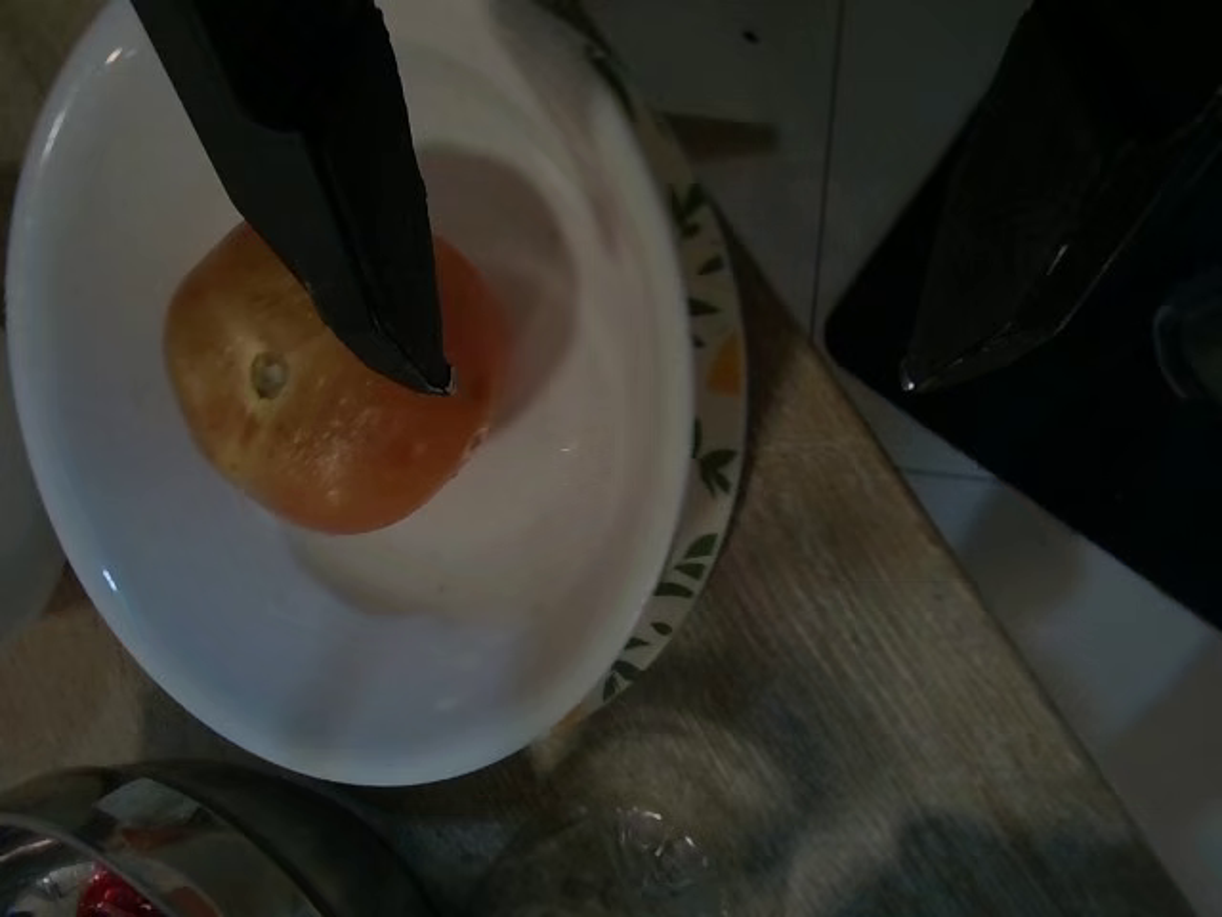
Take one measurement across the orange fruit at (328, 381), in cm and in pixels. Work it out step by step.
Real span ≈ 7.0 cm
Edges: (169, 371), (504, 394)
Span in the image = √((504 − 169)² + (394 − 371)²) = 336 px
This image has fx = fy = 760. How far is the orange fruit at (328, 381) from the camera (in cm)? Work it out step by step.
Distance from the camera = focal length × real span / span in the image = 760 × 7.0 / 336 = 15.8 cm
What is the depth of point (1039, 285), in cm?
7.8
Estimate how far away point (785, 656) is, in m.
0.17
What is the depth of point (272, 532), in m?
0.20
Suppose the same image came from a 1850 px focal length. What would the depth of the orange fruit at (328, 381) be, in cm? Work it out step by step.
Distance from the camera = focal length × real span / span in the image = 1850 × 7.0 / 336 = 38.5 cm
